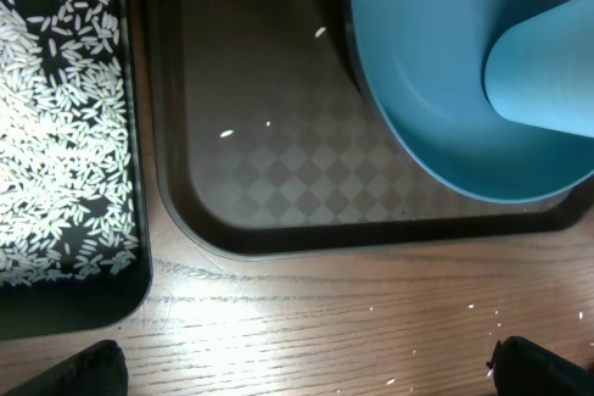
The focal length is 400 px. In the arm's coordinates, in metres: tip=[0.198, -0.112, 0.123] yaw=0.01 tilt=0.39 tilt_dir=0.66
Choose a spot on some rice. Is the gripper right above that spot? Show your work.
Rice: pixel (21, 132)
Going straight down, the gripper lands at: (230, 229)
Gap right in the image: about -0.092 m
Gap up in the image: about 0.052 m
Image right, in the arm's axes = (cos(yaw), sin(yaw)) = (cos(0.01), sin(0.01)) = (1.000, 0.010)
Image up, in the arm's axes = (-sin(yaw), cos(yaw)) = (-0.010, 1.000)
Move = gap right * image right + gap up * image up = -0.092 * (1.000, 0.010) + 0.052 * (-0.010, 1.000) = (-0.093, 0.051) m
New position = tip + move = (0.198, -0.112) + (-0.093, 0.051) = (0.105, -0.061) m
Length of the move = sqrt((-0.093)^2 + 0.051^2) = 0.106 m
Lined up (within 0.02 m)? 0.106 >= 0.02, so no
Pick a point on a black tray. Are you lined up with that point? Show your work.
Black tray: pixel (302, 187)
Going straight down, the gripper lands at: (230, 229)
Gap right in the image: about 0.040 m
Gap up in the image: about 0.023 m
Image right, in the arm's axes = (cos(yaw), sin(yaw)) = (cos(0.01), sin(0.01)) = (1.000, 0.010)
Image up, in the arm's axes = (-sin(yaw), cos(yaw)) = (-0.010, 1.000)
Move = gap right * image right + gap up * image up = 0.040 * (1.000, 0.010) + 0.023 * (-0.010, 1.000) = (0.040, 0.023) m
New position = tip + move = (0.198, -0.112) + (0.040, 0.023) = (0.238, -0.089) m
Length of the move = sqrt(0.040^2 + 0.023^2) = 0.046 m
Lined up (within 0.02 m)? 0.046 >= 0.02, so no
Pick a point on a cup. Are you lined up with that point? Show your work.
Cup: pixel (589, 67)
Going straight down, the gripper lands at: (230, 229)
Gap right in the image: about 0.140 m
Gap up in the image: about 0.082 m
Image right, in the arm's axes = (cos(yaw), sin(yaw)) = (cos(0.01), sin(0.01)) = (1.000, 0.010)
Image up, in the arm's axes = (-sin(yaw), cos(yaw)) = (-0.010, 1.000)
Move = gap right * image right + gap up * image up = 0.140 * (1.000, 0.010) + 0.082 * (-0.010, 1.000) = (0.139, 0.083) m
New position = tip + move = (0.198, -0.112) + (0.139, 0.083) = (0.337, -0.029) m
Length of the move = sqrt(0.139^2 + 0.083^2) = 0.162 m
Lined up (within 0.02 m)? 0.162 >= 0.02, so no
